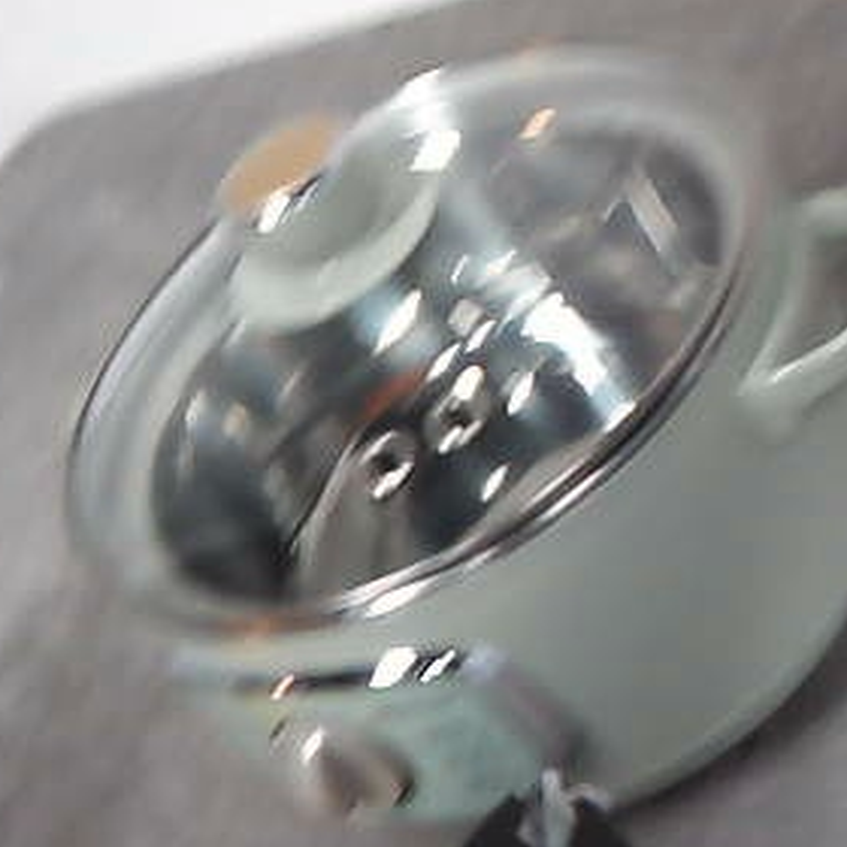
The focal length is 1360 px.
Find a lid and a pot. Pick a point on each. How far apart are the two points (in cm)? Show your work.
Lid: at (446, 300), depth ~ 48.4 cm
Pot: at (485, 461), depth ~ 49.6 cm
Offset across the image ~ 5.8 cm
Depth offset = 49.6 - 48.4 = 1.2 cm
Distance = sqrt(offset across the image**2 + depth offset**2) = sqrt(5.8**2 + 1.2**2) = 5.9 cm
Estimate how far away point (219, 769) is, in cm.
53.5
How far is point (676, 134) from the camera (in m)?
0.415
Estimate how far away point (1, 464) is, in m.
0.769
